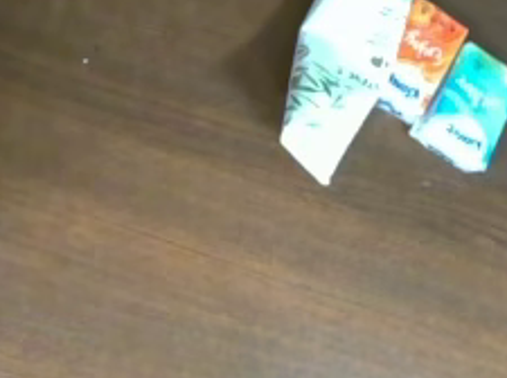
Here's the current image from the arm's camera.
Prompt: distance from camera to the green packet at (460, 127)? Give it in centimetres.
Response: 48.8 centimetres

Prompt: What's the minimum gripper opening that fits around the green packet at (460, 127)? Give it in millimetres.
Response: 48 millimetres

